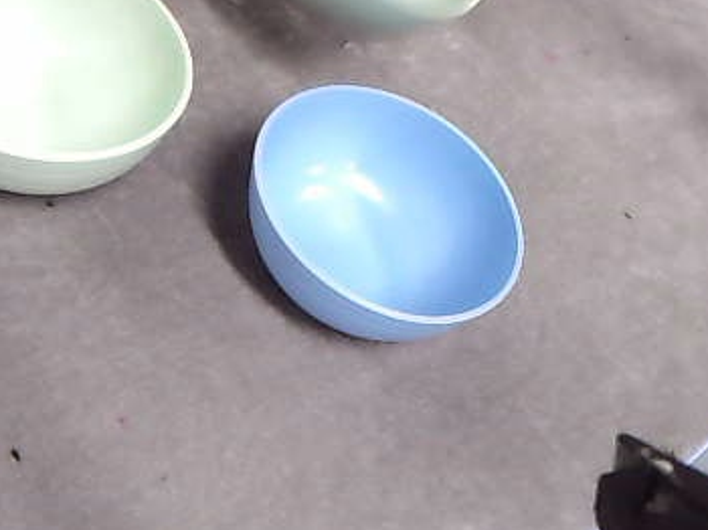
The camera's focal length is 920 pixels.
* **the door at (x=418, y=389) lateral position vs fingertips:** not in frame
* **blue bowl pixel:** (x=389, y=209)
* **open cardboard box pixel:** not visible
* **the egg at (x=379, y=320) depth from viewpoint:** not in view
